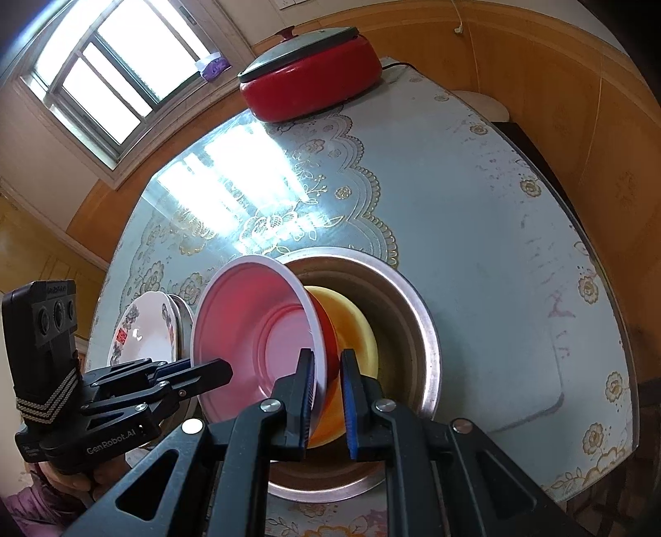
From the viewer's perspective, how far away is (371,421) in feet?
0.240

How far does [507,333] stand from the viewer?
0.156 meters

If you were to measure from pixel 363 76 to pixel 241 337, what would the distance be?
1.640ft

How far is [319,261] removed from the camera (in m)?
0.184

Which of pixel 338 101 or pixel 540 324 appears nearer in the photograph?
pixel 540 324

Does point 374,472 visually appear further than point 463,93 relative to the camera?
No

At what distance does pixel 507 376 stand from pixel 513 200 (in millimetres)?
171

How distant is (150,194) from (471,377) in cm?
92.4

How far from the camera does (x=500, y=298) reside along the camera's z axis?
16.9cm

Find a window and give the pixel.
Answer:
(108, 70)

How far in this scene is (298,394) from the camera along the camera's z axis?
0.278ft

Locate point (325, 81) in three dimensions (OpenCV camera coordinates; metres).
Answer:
(0.000, -0.375, 0.353)

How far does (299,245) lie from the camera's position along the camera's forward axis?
0.893ft

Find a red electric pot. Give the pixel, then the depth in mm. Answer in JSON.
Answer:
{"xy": [310, 87], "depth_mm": 359}

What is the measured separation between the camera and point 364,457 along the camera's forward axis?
63mm

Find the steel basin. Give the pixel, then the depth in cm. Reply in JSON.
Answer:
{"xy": [417, 314], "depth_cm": 13.8}

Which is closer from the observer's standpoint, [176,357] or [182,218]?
[176,357]

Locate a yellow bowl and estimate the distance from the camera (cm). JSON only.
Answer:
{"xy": [355, 326], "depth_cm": 14.1}

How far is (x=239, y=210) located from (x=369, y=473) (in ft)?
1.181

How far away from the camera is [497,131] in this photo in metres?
0.237

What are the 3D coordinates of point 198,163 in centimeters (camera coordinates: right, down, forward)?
(-33.6, -32.9, 55.8)
